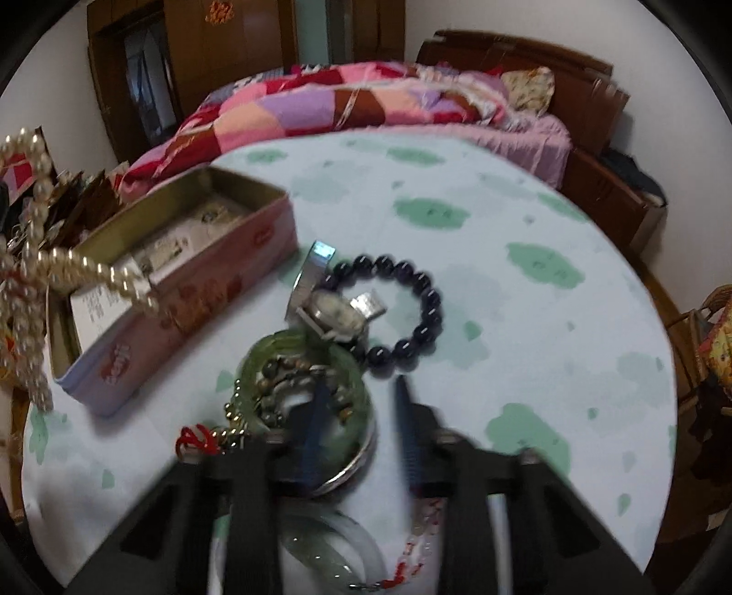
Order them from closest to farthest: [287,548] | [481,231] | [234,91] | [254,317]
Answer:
[287,548]
[254,317]
[481,231]
[234,91]

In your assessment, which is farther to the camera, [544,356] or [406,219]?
[406,219]

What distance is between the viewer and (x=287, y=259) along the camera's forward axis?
0.199m

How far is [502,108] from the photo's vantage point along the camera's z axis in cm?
85.1

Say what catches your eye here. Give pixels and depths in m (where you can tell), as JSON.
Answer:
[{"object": "green bangle", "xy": [258, 365]}, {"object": "tabletop", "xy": [526, 321], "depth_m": 0.157}]

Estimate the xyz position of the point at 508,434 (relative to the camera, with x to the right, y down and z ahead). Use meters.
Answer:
(0.076, 0.061, 0.117)

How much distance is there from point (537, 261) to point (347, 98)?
901 millimetres

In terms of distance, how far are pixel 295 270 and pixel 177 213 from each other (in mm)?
168

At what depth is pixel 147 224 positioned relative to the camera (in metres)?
0.211

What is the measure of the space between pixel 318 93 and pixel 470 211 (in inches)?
34.04

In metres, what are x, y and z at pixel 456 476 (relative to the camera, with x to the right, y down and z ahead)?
(0.026, 0.043, 0.061)

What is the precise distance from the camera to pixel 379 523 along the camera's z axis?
9.7cm

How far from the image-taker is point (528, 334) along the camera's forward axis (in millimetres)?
151

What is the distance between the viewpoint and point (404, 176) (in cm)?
26.5

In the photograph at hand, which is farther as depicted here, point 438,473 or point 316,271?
point 316,271

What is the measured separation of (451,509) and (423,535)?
67 mm

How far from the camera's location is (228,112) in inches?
27.75

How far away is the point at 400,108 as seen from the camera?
80.2 centimetres
